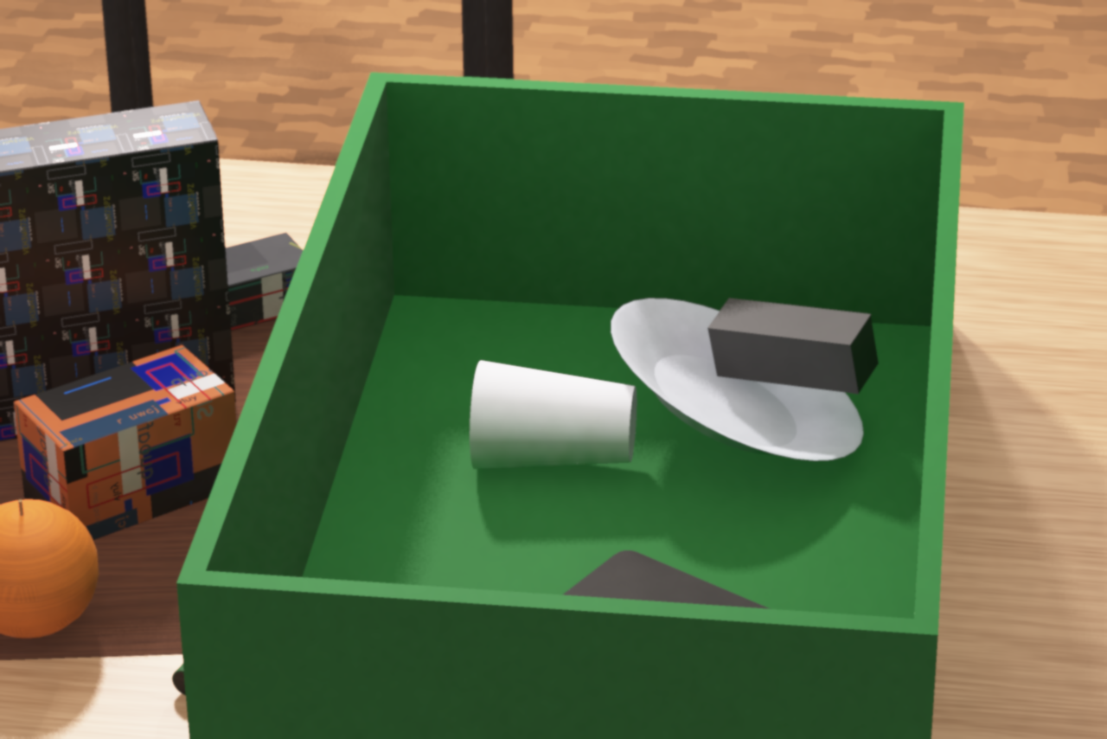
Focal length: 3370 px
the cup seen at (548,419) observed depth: 7 ft
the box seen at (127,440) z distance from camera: 7 ft
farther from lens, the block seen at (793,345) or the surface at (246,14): the surface at (246,14)
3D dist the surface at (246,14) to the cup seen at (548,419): 7 ft
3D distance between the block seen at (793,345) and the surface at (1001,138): 6 ft
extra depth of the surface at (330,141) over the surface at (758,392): 5 ft
